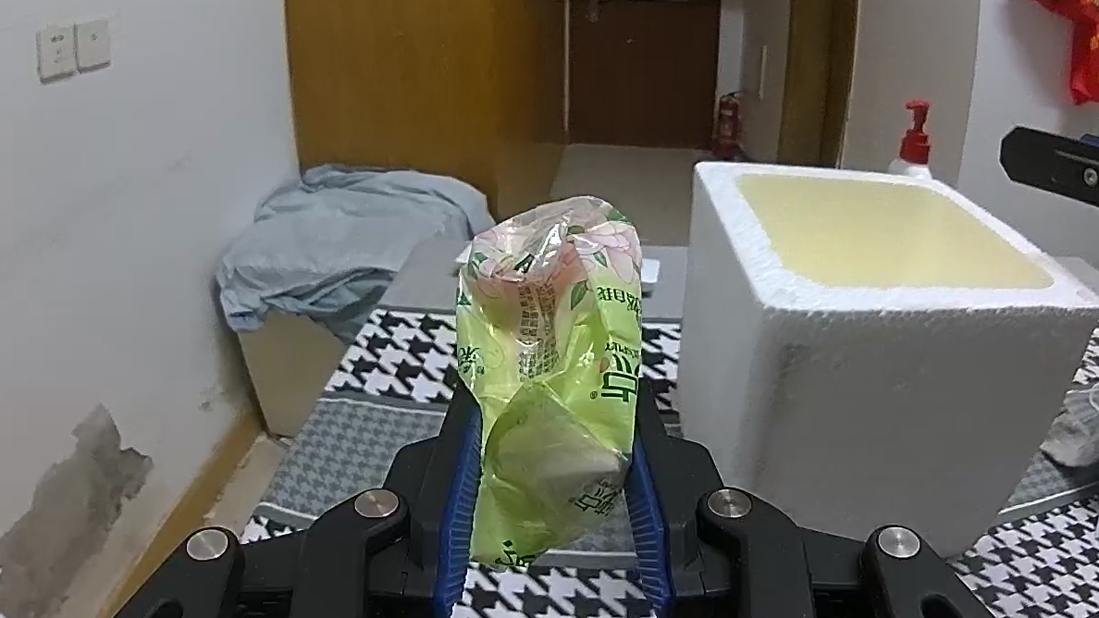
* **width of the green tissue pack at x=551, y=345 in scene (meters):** 0.036
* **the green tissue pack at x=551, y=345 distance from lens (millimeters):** 116
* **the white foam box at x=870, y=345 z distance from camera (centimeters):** 17.2
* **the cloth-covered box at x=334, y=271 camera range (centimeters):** 109.9
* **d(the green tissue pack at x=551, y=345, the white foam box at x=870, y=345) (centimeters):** 12.4
